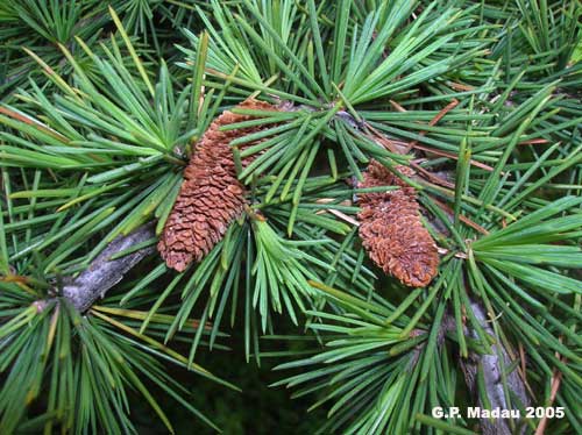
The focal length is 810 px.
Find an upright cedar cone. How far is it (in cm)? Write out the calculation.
Pixel: (207, 193)
Edge pixels: (176, 269), (247, 100)
Size in the image = √((247 - 176)² + (269 - 100)²) = 183 px
Physical size ≈ 5.0 cm
Depth = focal length × physical size / size in the image = 810 × 5.0 / 183 = 22.1 cm
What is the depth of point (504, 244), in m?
0.22
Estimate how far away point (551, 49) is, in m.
0.26
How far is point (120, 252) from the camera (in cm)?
22.3
